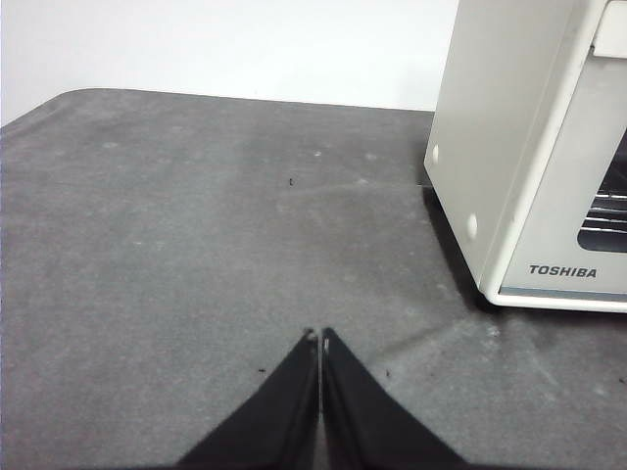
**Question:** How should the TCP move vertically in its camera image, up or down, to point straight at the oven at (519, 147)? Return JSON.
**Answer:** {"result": "up"}

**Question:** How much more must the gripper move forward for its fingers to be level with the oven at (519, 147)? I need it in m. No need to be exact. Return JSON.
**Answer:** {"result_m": 0.14}

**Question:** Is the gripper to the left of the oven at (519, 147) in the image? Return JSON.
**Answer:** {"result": true}

